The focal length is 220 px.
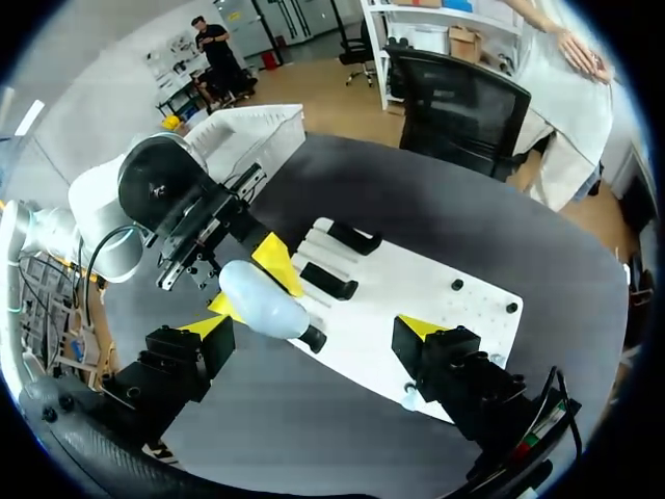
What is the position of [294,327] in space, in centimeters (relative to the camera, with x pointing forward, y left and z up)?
(10.6, 1.3, -4.4)

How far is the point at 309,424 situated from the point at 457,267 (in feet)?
0.82

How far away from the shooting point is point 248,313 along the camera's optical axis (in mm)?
96

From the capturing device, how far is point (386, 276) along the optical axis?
0.24 meters

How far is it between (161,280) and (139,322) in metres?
0.32

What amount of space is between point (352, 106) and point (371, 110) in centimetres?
21.5

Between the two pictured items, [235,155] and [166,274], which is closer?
[166,274]

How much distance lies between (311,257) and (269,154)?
7.95 inches

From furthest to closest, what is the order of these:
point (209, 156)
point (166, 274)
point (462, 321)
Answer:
1. point (209, 156)
2. point (462, 321)
3. point (166, 274)

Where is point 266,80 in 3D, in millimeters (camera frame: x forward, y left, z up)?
(3055, 961, 2885)

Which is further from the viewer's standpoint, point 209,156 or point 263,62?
point 263,62

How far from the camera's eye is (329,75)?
243.0 centimetres

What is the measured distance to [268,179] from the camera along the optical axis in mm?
381

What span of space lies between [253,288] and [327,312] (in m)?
0.15

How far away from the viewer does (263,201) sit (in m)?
0.36

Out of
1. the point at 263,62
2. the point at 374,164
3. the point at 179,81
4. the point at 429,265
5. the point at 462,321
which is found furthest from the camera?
the point at 263,62

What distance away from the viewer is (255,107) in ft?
1.38

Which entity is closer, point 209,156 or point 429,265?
point 429,265

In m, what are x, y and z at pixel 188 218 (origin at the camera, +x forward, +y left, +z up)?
(0.153, 0.105, 0.019)

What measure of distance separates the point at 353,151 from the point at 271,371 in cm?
36.5

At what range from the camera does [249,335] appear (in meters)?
0.26

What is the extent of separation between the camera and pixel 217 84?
2521mm

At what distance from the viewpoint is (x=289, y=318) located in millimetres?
103
